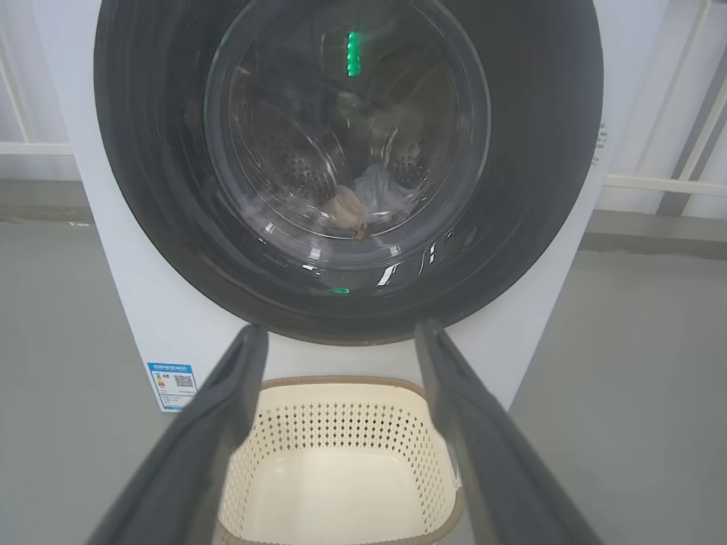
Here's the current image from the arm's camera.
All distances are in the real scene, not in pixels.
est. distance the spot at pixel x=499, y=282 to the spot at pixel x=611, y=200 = 1325 mm
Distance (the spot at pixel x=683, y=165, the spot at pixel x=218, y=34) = 1616 mm
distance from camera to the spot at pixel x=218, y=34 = 326 mm
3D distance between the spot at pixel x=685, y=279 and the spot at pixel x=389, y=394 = 1157 mm
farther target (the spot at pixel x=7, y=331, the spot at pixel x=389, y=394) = the spot at pixel x=7, y=331
